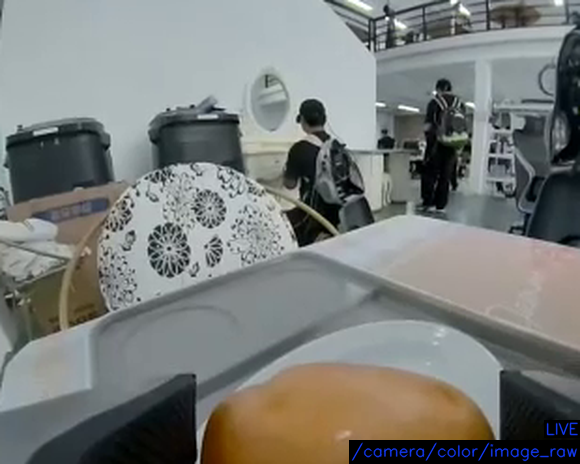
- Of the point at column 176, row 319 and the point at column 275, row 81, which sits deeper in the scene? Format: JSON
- {"value": "point at column 275, row 81"}
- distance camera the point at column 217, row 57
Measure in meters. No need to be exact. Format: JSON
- {"value_m": 2.2}
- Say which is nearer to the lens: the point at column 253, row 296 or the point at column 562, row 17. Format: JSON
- {"value": "point at column 253, row 296"}
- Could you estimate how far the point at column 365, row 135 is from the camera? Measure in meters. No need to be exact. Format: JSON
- {"value_m": 3.5}
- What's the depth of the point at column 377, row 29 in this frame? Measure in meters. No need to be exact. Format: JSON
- {"value_m": 5.2}
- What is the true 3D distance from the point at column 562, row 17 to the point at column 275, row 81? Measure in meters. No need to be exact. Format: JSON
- {"value_m": 4.6}
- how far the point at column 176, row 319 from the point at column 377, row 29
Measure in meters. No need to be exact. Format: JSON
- {"value_m": 6.9}
